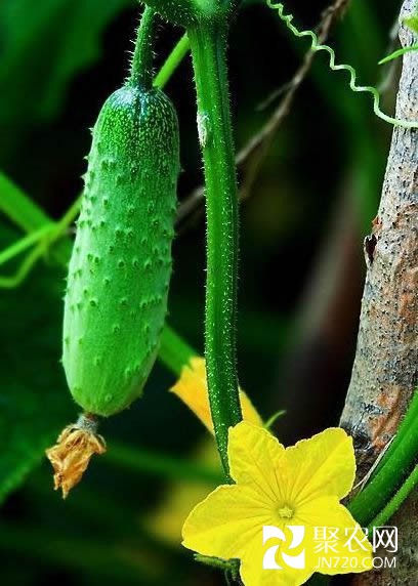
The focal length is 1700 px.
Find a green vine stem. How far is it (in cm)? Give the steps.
Position in the image: (218, 225)
Opposite edges: (212, 23), (227, 471)
Size in pixels = sqrt((227 - 212)^2 + (471 - 23)^2) = 448 px
Real size: about 11.5 cm
Distance from the camera = focal length * real size / size in pixels = 1700 * 11.5 / 448 = 43.6 cm
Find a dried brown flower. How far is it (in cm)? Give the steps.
Position in the image: (75, 453)
Opposite edges: (55, 490), (92, 417)
Size in pixels = sqrt((92 - 55)^2 + (490 - 417)^2) = 82 px
Real size: about 2.3 cm
Distance from the camera = focal length * real size / size in pixels = 1700 * 2.3 / 82 = 47.7 cm
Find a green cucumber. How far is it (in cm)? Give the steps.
Position in the image: (121, 251)
Opposite edges: (99, 414), (142, 88)
Size in pixels = sqrt((142 - 99)^2 + (414 - 88)^2) = 329 px
Real size: about 9.0 cm
Distance from the camera = focal length * real size / size in pixels = 1700 * 9.0 / 329 = 46.5 cm
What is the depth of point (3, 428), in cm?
68.6
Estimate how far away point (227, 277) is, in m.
0.437
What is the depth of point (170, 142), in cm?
46.5
